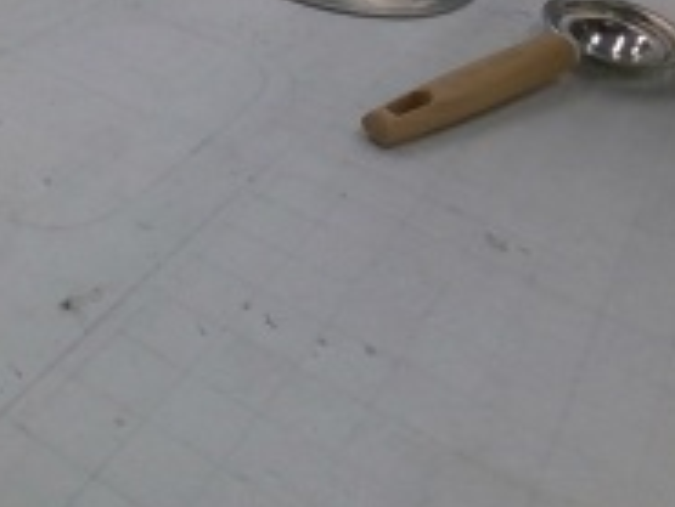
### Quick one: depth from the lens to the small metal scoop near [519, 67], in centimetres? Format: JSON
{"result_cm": 35.9}

